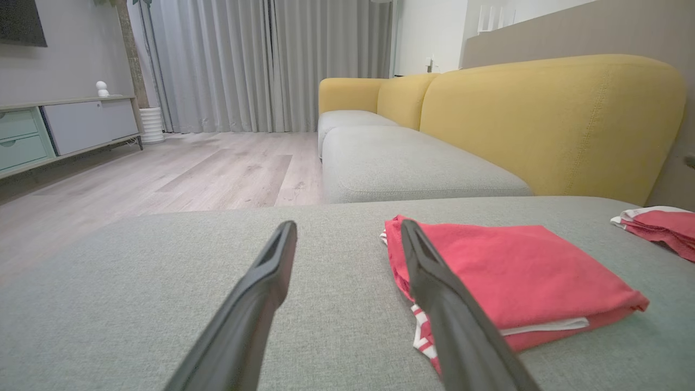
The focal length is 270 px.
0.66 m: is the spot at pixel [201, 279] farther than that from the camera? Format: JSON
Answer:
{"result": false}
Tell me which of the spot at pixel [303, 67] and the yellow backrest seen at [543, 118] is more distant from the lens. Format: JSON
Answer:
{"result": "spot at pixel [303, 67]"}
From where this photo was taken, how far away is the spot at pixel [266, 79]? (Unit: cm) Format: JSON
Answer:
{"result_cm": 341.5}
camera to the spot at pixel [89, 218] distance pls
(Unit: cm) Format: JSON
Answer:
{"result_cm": 120.3}
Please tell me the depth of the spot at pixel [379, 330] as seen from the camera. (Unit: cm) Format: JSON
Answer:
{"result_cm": 21.4}
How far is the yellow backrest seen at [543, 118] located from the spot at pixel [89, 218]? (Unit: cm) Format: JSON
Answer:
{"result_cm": 185.8}
